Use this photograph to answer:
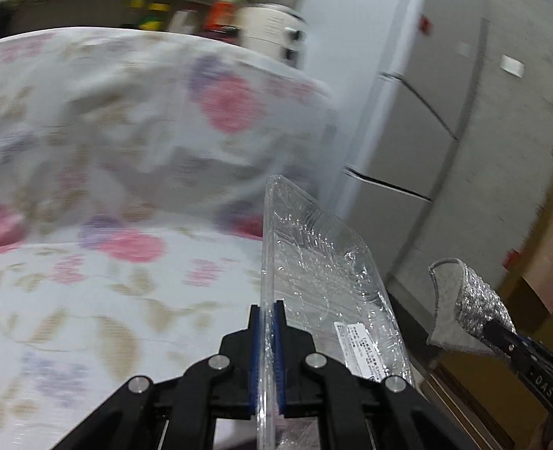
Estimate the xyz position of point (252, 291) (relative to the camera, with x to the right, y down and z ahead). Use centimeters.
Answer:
(-3.3, 9.1, 34.2)

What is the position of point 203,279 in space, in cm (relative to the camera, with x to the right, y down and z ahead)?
(-10.0, 7.3, 33.5)

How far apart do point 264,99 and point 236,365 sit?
0.453 metres

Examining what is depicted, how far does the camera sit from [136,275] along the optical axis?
28.9 cm

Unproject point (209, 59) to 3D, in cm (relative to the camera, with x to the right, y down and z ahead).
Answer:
(-11.0, -28.9, 36.4)

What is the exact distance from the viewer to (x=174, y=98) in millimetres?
347

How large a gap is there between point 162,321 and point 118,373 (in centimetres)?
8.3

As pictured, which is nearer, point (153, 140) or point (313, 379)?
point (313, 379)

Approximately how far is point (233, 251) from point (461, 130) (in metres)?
1.029

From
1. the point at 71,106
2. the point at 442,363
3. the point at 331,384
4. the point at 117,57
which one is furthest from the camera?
the point at 442,363

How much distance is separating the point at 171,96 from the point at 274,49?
0.450m

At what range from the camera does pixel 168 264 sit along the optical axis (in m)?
0.336

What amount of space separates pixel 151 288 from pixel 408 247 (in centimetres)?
106.7

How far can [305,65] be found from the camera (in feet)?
2.389

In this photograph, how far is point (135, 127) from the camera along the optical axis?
1.066 feet

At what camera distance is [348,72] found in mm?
592

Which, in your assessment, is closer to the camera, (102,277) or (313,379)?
(313,379)

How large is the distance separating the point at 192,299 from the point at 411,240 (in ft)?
3.359

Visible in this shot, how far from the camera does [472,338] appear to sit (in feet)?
0.589

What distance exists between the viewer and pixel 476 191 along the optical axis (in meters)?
0.784

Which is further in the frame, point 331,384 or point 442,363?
point 442,363

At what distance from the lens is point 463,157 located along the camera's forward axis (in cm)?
81.8

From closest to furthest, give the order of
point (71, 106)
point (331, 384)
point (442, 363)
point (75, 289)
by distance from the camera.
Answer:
point (331, 384), point (75, 289), point (71, 106), point (442, 363)
